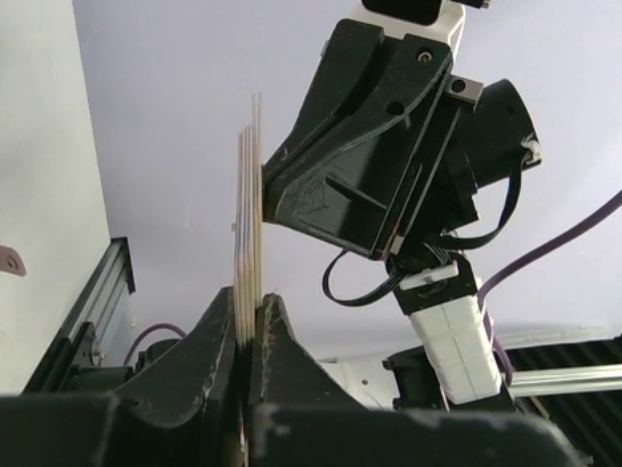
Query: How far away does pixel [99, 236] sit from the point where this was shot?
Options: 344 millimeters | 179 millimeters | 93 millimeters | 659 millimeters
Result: 659 millimeters
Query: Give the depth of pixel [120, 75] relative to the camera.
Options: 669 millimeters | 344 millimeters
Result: 669 millimeters
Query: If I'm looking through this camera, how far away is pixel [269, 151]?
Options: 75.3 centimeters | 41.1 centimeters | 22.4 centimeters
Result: 75.3 centimeters
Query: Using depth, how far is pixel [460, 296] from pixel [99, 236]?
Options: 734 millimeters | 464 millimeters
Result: 464 millimeters
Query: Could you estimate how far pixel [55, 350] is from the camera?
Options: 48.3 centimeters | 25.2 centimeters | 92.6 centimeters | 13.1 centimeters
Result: 48.3 centimeters
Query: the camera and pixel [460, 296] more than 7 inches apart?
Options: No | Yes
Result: Yes
